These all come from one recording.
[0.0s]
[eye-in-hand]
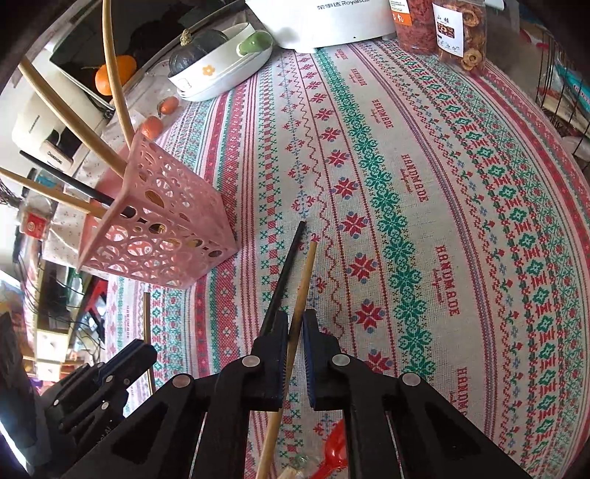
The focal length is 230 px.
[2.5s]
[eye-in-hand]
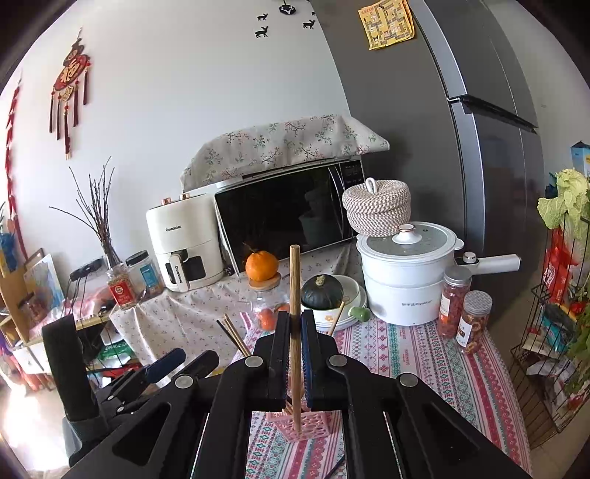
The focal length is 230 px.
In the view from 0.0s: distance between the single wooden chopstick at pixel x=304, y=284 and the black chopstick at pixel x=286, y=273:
0.8 inches
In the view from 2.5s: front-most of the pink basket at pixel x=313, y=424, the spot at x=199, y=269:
the pink basket at pixel x=313, y=424
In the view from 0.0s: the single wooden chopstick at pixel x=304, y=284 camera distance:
5.1 inches
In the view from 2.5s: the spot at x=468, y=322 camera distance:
12.1 inches
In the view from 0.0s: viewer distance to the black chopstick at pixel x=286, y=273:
5.7 inches
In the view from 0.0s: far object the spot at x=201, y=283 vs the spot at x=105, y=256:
the spot at x=201, y=283
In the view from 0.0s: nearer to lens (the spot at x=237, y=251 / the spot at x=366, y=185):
the spot at x=366, y=185
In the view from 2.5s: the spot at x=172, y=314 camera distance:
26.5 inches
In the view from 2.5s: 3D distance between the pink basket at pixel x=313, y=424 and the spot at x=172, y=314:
24.0 inches
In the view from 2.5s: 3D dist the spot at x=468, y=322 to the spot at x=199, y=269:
28.2 inches
